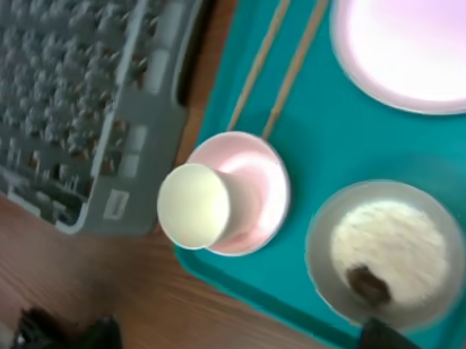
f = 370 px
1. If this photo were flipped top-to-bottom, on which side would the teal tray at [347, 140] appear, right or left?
right
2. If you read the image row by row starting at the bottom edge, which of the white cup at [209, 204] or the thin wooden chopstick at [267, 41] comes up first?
the white cup
